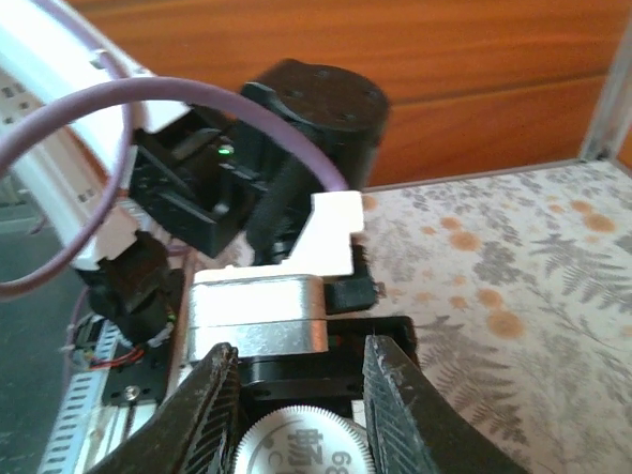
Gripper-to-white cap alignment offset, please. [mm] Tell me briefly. Roughly 1 mm left and 9 mm down.
